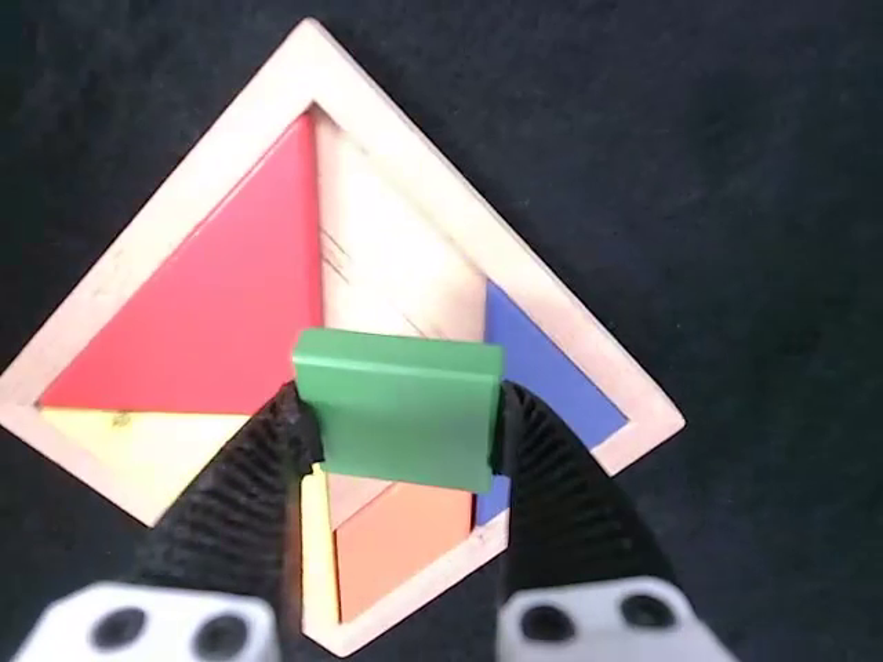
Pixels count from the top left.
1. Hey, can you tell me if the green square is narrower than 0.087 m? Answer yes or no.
yes
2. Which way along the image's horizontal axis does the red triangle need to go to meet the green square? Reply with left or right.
right
